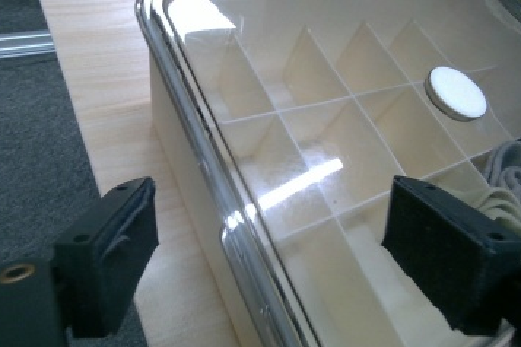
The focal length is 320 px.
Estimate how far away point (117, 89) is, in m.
0.213
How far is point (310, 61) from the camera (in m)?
0.222
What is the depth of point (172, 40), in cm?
13.6
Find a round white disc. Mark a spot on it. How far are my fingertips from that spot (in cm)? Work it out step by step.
Where the fingertips would meet: at (268, 196), depth ≈ 11.4 cm
Round white disc: at (454, 92), depth ≈ 16.7 cm
Ahead = object depth - fingertip depth = 16.7 - 11.4 = 5.3 cm
Right of the fingertips ≈ 10.4 cm
Down from the fingertips ≈ -5.1 cm
Distance = √(ahead² + right² + down²) = √(5.3² + 10.4² + (-5.1)²) = 12.7 cm
